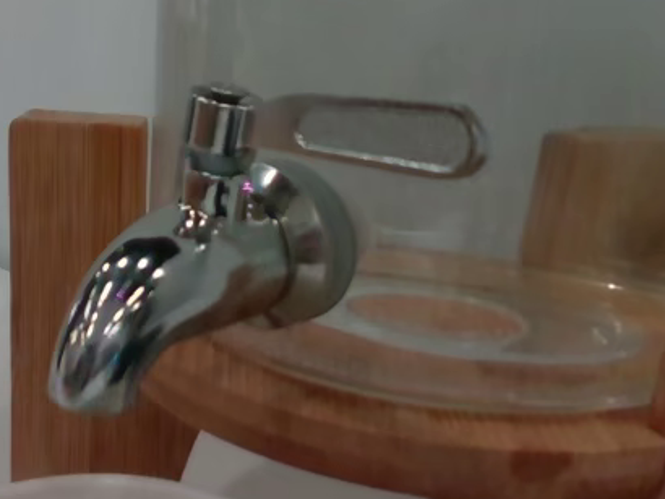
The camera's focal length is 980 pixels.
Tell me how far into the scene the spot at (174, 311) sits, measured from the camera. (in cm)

around 16.7 cm

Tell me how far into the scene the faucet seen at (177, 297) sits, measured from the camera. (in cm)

around 16.8 cm

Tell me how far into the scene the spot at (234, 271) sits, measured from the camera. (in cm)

around 17.7 cm

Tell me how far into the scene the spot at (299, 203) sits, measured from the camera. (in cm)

around 19.1 cm

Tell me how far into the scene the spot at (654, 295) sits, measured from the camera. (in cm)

around 20.9 cm

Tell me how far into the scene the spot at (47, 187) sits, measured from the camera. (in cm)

around 24.4 cm

